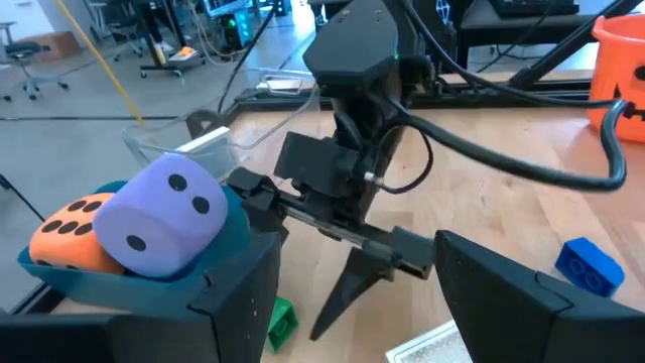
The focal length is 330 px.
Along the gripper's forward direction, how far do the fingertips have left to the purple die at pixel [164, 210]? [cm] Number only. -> 13.2
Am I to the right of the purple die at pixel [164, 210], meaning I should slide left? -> Yep.
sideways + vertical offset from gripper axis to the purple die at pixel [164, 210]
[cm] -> left: 13.4 and down: 4.8
